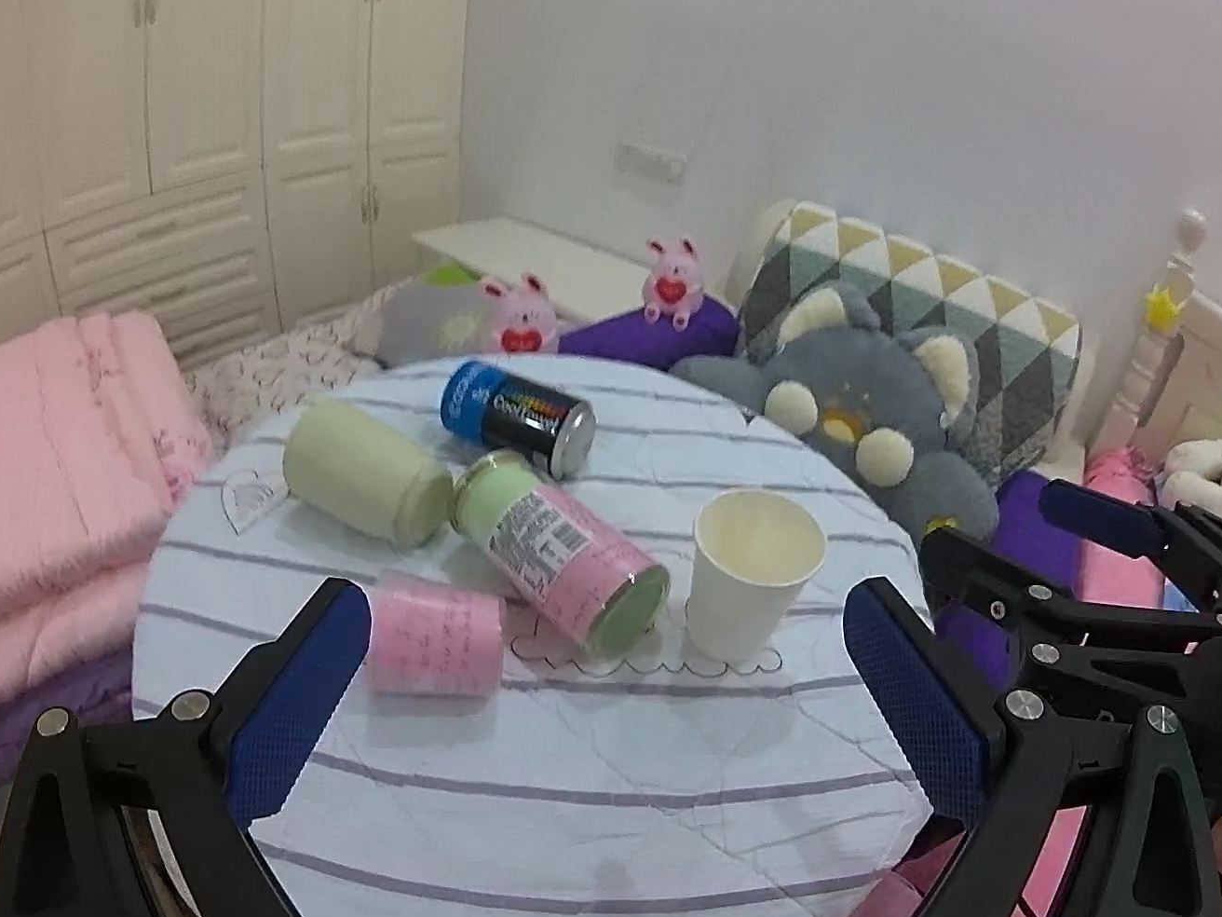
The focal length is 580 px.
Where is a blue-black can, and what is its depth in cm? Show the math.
Pixel: (519, 420)
Opposite edges: (443, 392), (589, 447)
Size in the image = √((589 − 443)² + (447 − 392)²) = 156 px
Real size ≈ 12.1 cm
Distance = focal length × real size ÷ size in the image = 580 × 12.1 ÷ 156 = 45.0 cm
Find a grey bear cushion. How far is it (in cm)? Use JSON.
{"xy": [868, 430], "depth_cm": 83.0}
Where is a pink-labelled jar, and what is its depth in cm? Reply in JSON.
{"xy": [561, 551], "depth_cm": 29.5}
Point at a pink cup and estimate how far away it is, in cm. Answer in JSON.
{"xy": [435, 644], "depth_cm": 25.0}
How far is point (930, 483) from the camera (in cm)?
75.5
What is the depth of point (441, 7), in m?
1.590
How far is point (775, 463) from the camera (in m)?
0.475
